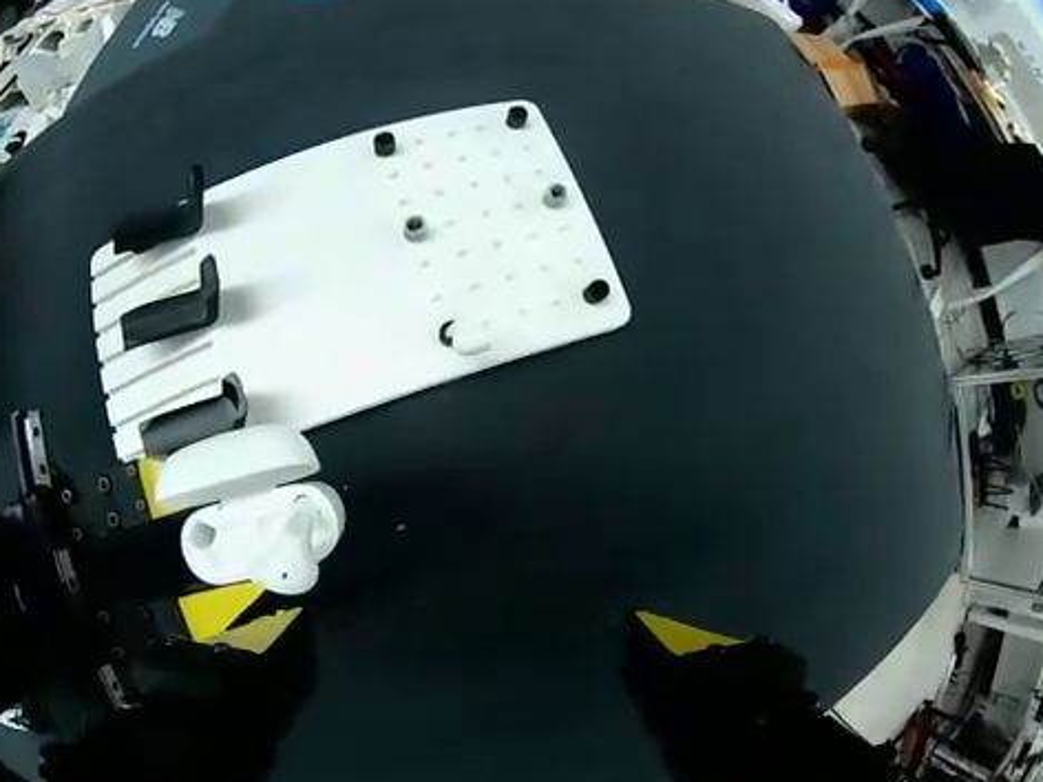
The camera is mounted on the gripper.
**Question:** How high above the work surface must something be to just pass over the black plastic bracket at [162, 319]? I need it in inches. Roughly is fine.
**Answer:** about 2 inches

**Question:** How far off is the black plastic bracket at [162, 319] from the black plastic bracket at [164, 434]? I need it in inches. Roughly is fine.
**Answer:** about 2 inches

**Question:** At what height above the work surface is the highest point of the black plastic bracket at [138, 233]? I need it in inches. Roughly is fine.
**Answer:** about 2 inches

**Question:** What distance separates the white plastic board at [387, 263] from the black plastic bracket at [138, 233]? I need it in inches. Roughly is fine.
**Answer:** about 6 inches

